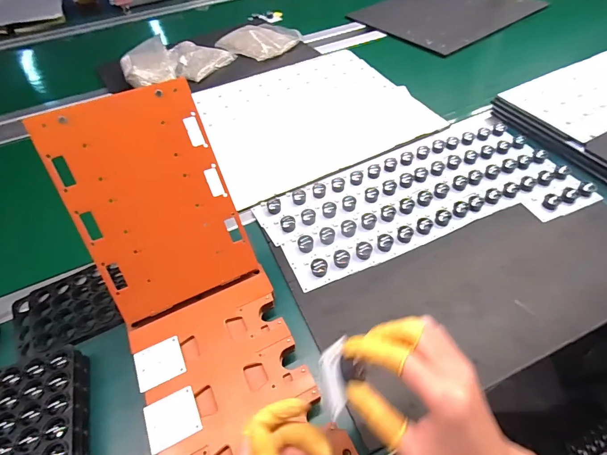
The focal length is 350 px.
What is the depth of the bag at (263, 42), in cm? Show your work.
Opposite edges: (216, 41), (297, 44)
Actual size ≈ 21.1 cm
Size in pixels = √((297 − 216)² + (44 − 41)²) = 81 px
Depth = focal length × actual size / size in pixels = 350 × 21.1 / 81 = 91.2 cm
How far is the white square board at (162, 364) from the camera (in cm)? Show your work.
Opposite edges: (136, 373), (182, 352)
Actual size ≈ 5.4 cm
Size in pixels = √((182 − 136)² + (373 − 352)²) = 51 px
Depth = focal length × actual size / size in pixels = 350 × 5.4 / 51 = 37.1 cm
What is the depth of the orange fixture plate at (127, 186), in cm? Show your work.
Opposite edges: (103, 96), (188, 301)
Actual size ≈ 24.6 cm
Size in pixels = √((188 − 103)² + (301 − 96)²) = 222 px
Depth = focal length × actual size / size in pixels = 350 × 24.6 / 222 = 38.8 cm
